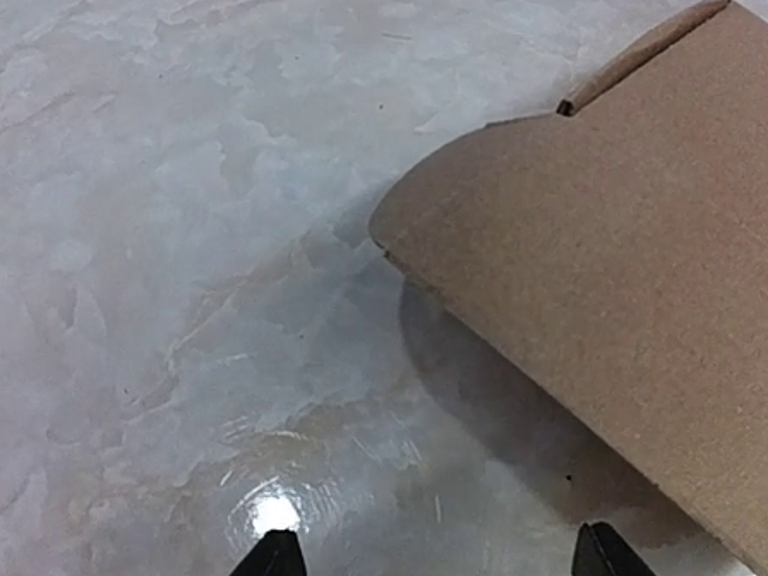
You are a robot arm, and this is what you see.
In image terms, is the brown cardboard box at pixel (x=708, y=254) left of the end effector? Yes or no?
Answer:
no
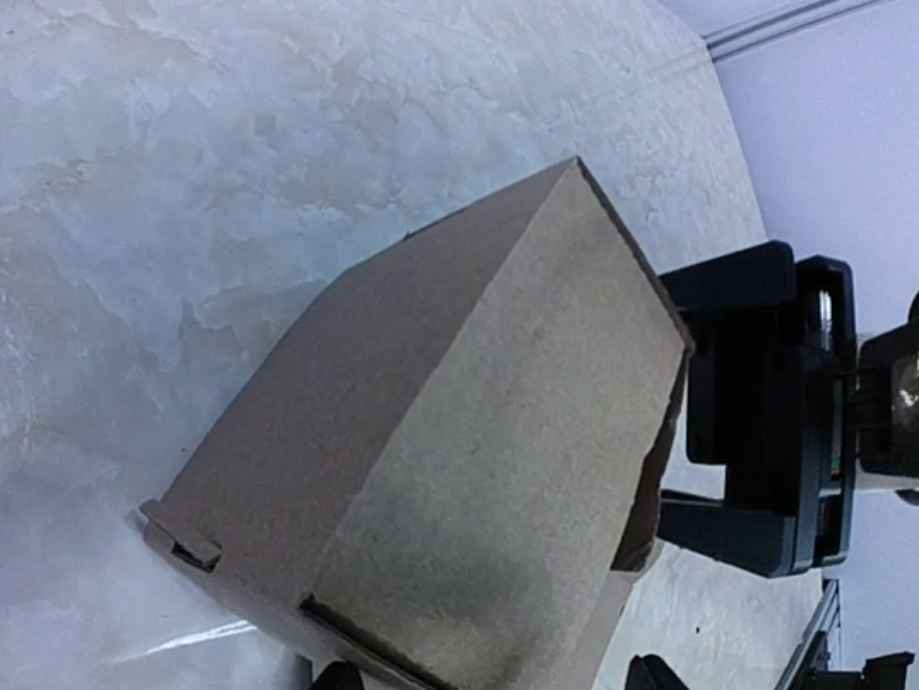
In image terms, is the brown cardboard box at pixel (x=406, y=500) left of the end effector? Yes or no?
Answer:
yes
